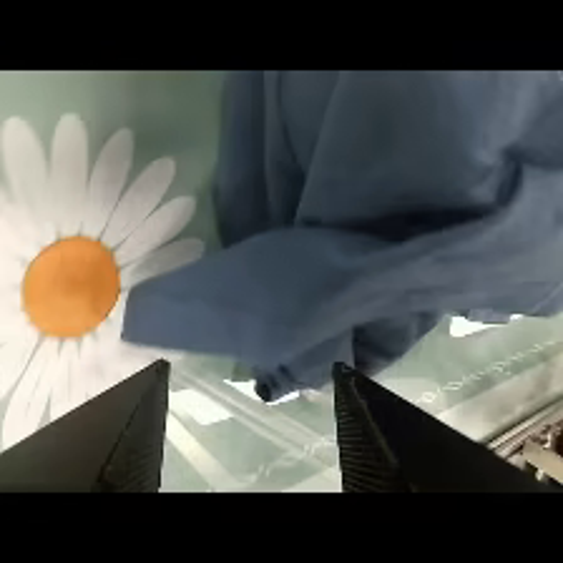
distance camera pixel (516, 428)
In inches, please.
20.8
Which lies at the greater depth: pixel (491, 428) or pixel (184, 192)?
pixel (491, 428)
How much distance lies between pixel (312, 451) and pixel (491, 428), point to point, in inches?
8.8
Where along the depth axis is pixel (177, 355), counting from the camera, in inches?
10.5
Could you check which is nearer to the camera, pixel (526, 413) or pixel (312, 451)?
pixel (312, 451)
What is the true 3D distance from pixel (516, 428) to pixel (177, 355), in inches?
15.0
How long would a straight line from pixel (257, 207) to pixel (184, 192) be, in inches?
1.5
